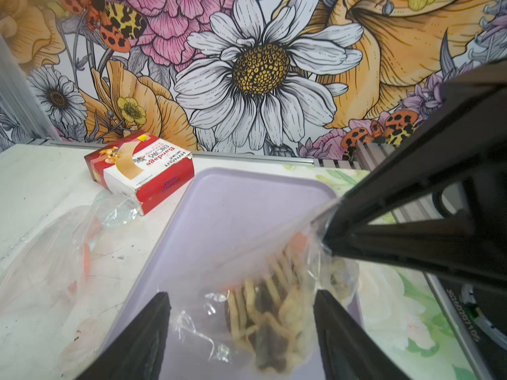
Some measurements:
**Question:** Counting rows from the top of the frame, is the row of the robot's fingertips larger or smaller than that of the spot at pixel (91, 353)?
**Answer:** The row number is smaller for the robot's fingertips.

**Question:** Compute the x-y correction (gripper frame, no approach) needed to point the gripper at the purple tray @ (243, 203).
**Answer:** Move the gripper 0.001 m left and 0.080 m down.

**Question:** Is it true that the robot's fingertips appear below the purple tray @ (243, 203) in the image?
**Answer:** Yes.

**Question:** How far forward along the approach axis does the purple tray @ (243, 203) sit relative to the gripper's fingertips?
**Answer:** About 0.209 m, forward only.

